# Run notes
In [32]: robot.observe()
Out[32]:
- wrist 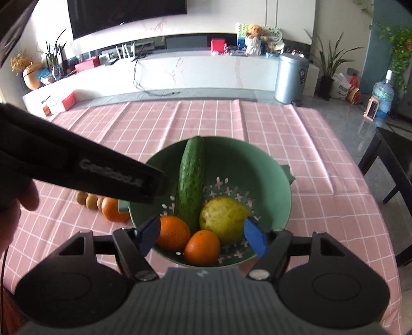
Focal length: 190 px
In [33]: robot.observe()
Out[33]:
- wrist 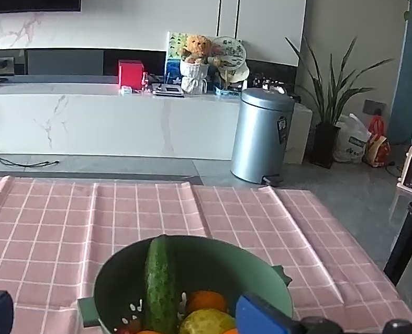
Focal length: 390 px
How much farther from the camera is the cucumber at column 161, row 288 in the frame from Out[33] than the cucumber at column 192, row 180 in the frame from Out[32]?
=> 12.5 cm
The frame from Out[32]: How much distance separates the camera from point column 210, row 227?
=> 22.1 cm
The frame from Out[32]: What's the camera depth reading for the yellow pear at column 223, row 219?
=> 21.7 cm
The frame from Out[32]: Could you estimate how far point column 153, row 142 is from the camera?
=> 41.3 cm
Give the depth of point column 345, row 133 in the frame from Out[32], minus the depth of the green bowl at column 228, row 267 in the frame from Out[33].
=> 73.1 cm
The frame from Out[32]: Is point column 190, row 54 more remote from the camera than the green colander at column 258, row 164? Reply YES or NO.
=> YES
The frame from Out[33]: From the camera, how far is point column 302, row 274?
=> 53.8 cm
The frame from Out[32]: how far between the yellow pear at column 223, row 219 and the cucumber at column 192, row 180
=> 6.5 cm
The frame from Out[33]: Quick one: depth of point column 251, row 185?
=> 178.5 cm
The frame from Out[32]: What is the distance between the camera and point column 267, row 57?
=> 138.6 cm
